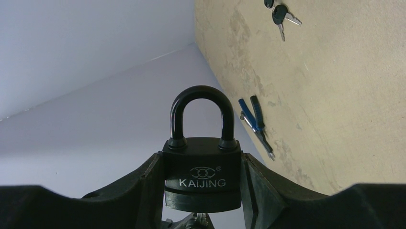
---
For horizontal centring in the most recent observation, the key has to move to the left.
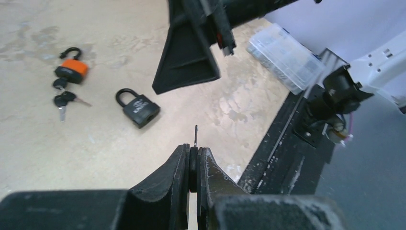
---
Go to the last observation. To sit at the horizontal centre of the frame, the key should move right.
